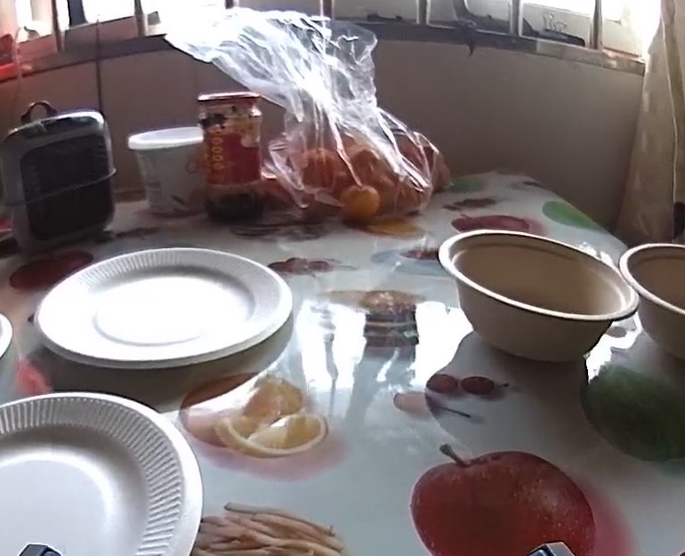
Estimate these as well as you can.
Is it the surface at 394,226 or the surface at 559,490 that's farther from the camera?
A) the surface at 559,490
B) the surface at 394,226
B
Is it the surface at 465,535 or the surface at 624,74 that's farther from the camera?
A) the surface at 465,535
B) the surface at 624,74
B
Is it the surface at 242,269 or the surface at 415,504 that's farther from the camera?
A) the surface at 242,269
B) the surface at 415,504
A
